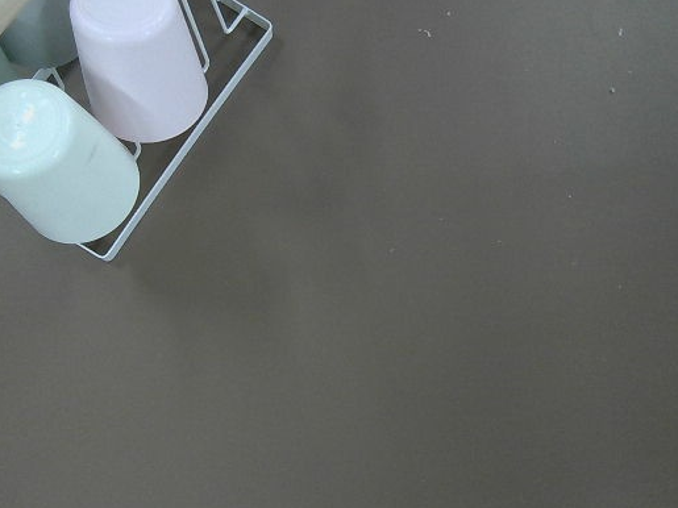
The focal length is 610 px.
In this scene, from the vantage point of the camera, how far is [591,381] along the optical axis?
1.538 feet

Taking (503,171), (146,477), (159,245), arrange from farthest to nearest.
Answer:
(503,171) > (159,245) > (146,477)

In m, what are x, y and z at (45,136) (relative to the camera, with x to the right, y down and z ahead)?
(-0.148, -0.060, 0.302)

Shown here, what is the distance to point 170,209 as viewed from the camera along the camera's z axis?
466mm

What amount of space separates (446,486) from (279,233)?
0.22m

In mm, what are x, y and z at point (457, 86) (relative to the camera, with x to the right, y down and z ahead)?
(97, -138, 505)

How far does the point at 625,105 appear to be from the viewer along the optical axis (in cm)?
51.3

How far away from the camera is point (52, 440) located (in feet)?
1.41

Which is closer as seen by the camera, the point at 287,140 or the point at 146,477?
the point at 146,477

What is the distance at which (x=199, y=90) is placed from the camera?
0.38 m

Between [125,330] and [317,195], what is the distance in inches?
6.97

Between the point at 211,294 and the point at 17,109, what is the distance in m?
0.20

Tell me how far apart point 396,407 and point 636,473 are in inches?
7.14

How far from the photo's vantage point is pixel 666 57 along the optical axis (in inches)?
20.67

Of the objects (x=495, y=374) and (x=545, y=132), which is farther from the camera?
(x=545, y=132)

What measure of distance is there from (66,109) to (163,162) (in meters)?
0.16

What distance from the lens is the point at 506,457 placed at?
45.3 centimetres

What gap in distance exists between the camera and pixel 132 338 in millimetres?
446

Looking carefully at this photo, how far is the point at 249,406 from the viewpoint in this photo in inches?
17.51

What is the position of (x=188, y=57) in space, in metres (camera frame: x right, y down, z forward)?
(-0.089, -0.117, 0.358)

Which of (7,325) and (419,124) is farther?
(419,124)

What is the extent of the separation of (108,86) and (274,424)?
0.26 metres

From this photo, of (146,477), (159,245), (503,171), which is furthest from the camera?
(503,171)
